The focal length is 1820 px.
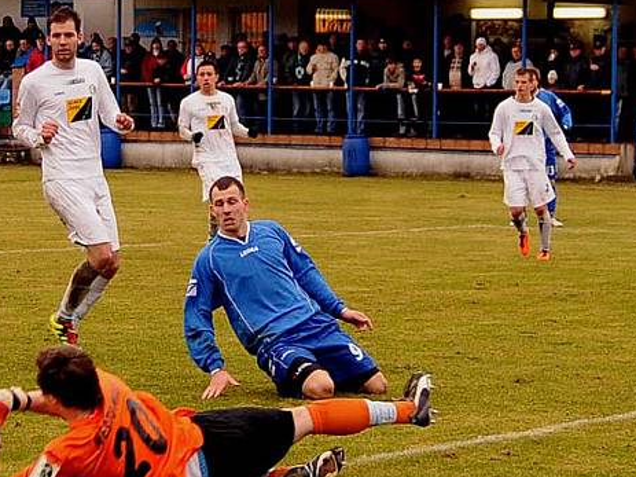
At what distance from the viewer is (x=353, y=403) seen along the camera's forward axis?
25.7ft

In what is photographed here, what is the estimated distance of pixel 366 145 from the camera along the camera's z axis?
117ft

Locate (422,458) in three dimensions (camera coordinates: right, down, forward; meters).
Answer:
(0.48, 1.01, 8.39)

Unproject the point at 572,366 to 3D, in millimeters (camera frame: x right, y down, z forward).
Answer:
(1560, 785, 11221)

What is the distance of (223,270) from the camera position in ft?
32.8

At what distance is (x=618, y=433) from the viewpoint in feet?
29.8

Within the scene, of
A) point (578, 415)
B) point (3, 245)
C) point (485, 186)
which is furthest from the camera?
point (485, 186)

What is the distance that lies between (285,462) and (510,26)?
2986 centimetres

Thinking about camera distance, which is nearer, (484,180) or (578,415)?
(578,415)

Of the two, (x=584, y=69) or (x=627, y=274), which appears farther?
(x=584, y=69)

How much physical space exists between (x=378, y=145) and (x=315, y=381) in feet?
86.6

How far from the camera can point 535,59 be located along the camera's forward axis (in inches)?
1440

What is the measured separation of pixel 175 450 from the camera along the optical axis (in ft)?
23.7

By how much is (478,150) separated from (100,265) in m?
23.3

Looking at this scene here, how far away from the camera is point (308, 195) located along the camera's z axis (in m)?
28.9

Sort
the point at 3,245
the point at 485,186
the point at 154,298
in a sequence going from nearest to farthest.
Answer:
the point at 154,298, the point at 3,245, the point at 485,186

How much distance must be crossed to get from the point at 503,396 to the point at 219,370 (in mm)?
1721

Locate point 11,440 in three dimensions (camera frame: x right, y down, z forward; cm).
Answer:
(-147, 97, 867)

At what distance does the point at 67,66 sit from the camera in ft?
40.7

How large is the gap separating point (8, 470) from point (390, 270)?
922cm

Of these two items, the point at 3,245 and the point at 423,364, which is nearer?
the point at 423,364

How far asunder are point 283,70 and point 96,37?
15.1 feet

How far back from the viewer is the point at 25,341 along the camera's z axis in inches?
477
